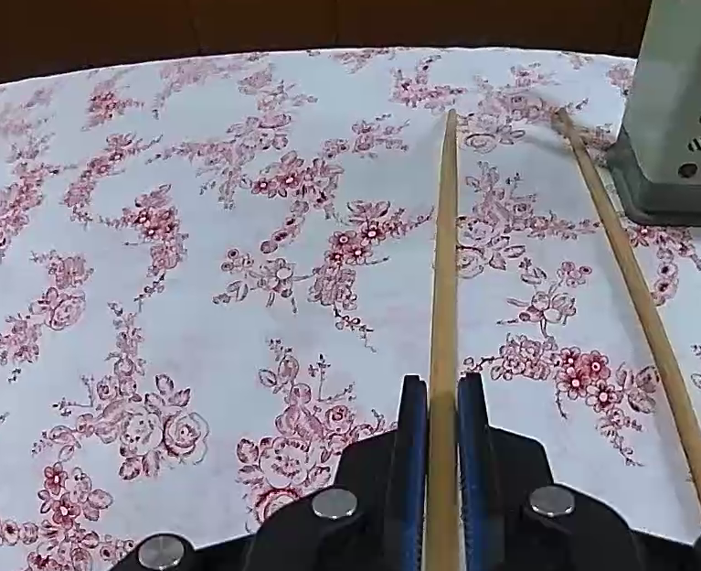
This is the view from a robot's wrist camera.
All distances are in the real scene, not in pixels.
- Euclidean distance the point at (146, 196) to the point at (452, 2): 50.0 in.
- camera-to-point at (334, 442) distance: 7.2 in.
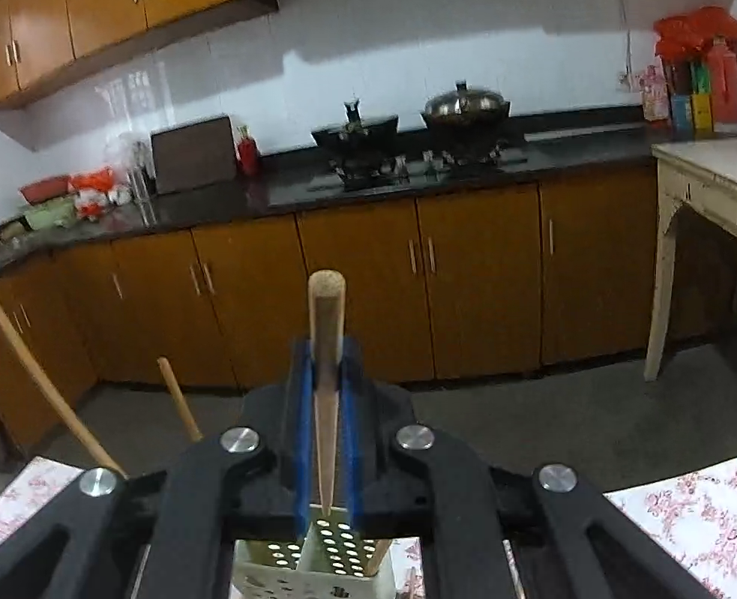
- Euclidean distance the point at (717, 156) to the point at (633, 74): 33.8 in.
- camera-to-point at (633, 74) distance: 61.7 in.
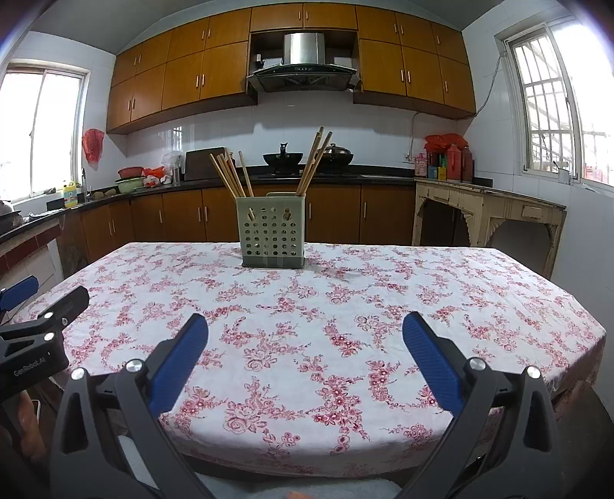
- Euclidean distance the point at (163, 196) to the point at (247, 71): 48.1 in.
- camera-to-point at (177, 139) distance: 78.2 in.
